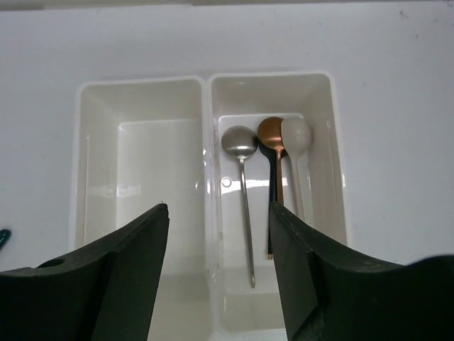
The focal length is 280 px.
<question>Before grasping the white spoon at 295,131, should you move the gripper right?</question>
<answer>yes</answer>
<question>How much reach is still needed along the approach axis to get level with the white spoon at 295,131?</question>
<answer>7.2 inches</answer>
